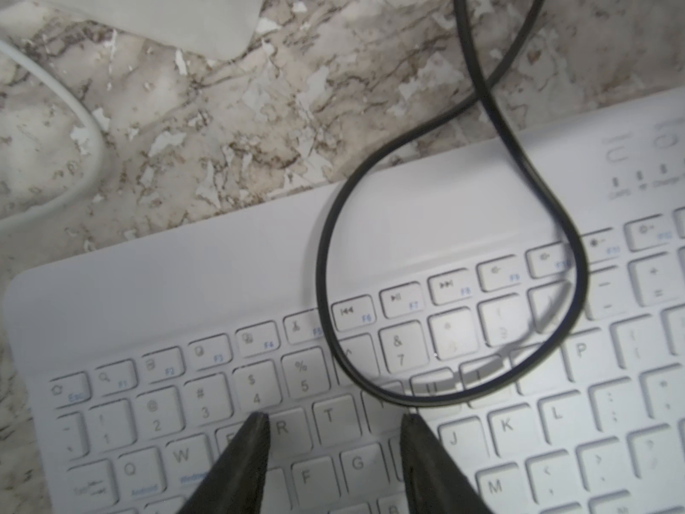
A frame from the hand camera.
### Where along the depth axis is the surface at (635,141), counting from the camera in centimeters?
9 centimeters or so.

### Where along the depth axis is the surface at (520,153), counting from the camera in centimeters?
9 centimeters or so.

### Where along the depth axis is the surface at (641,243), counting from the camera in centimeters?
9 centimeters or so.

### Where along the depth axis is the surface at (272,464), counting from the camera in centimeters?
9 centimeters or so.

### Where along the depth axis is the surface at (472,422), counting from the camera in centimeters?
9 centimeters or so.

